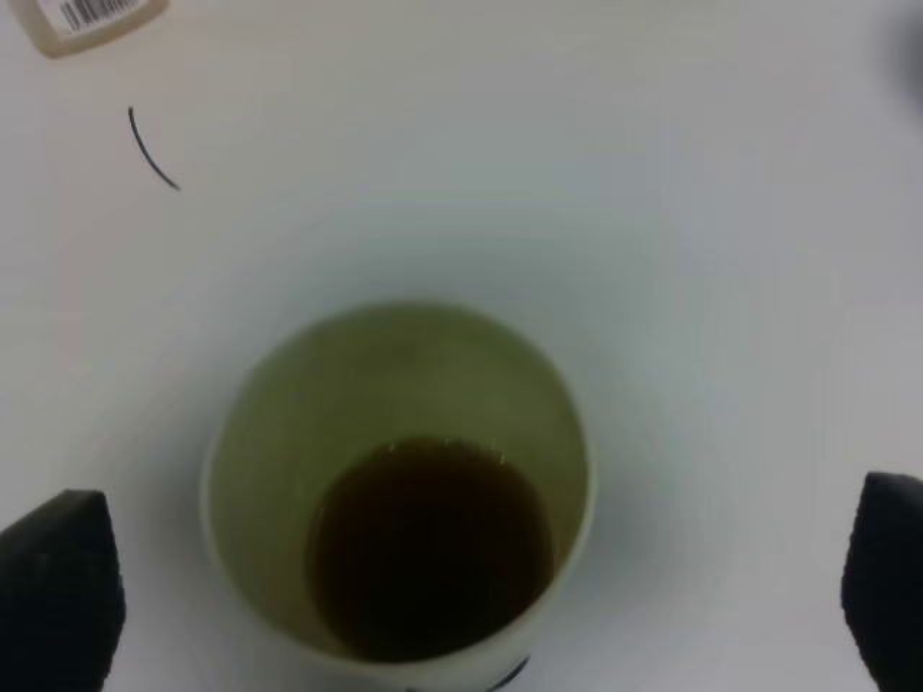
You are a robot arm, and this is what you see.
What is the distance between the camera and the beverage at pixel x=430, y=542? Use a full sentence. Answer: The estimated depth of the beverage at pixel x=430, y=542 from the camera is 23.6 centimetres.
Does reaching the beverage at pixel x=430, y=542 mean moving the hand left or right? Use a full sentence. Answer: For alignment with the beverage at pixel x=430, y=542, the direction of travel is left.
